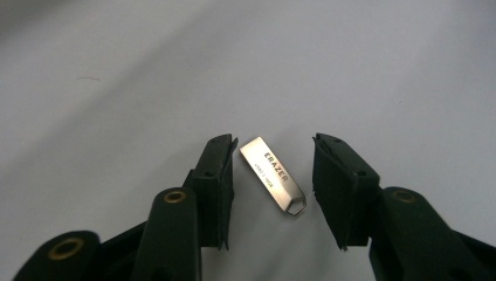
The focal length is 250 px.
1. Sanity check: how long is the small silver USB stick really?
1.5 in
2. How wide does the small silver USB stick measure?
0.5 in
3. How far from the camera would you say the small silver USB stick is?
4.4 in
